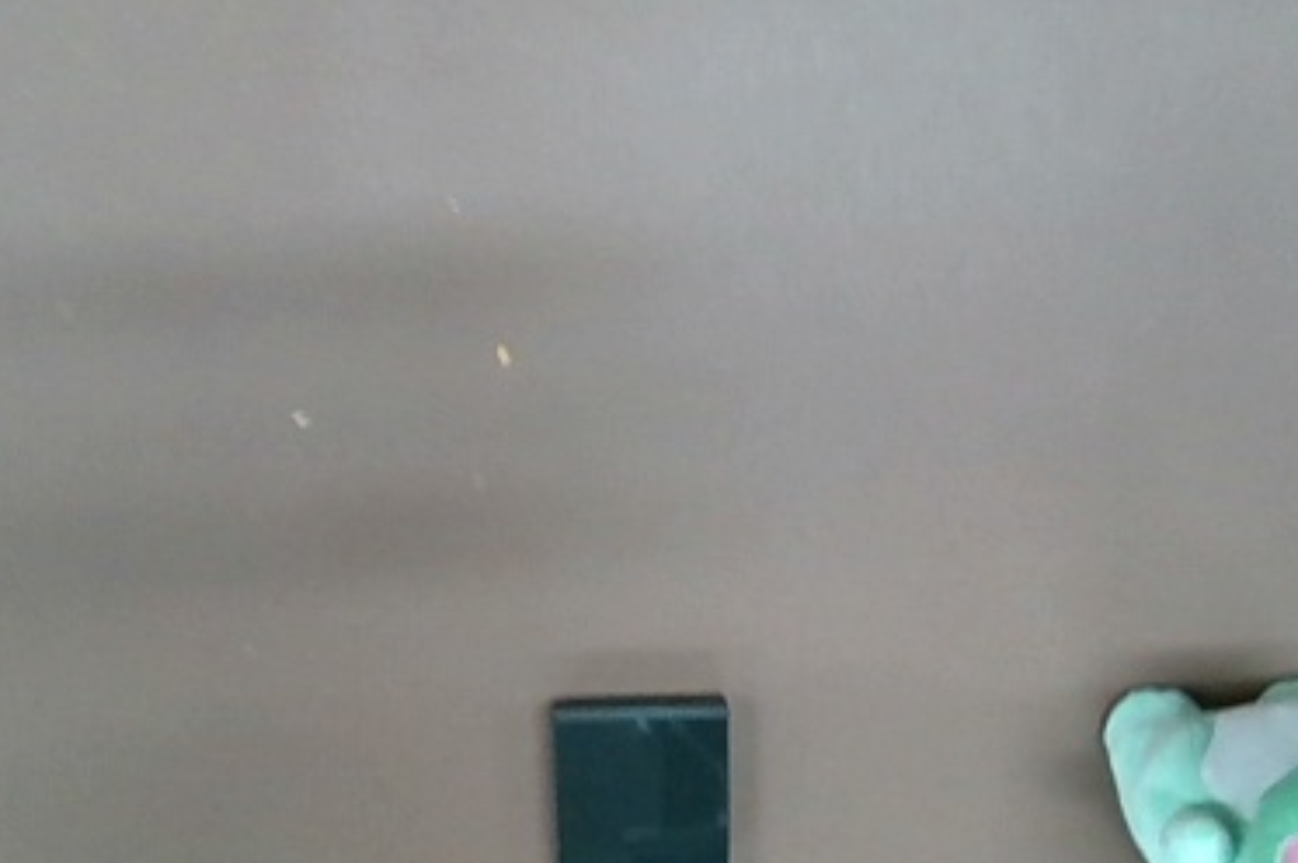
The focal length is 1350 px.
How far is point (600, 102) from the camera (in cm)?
50.4
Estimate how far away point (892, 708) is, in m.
0.556
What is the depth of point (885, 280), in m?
0.521
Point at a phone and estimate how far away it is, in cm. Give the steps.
Location: (642, 795)
Edges: (553, 800), (730, 794)
Size in pixels = √((730 - 553)² + (800 - 794)²) = 177 px
Real size ≈ 7.2 cm
Distance from the camera = focal length · real size / size in pixels = 1350 · 7.2 / 177 = 54.9 cm
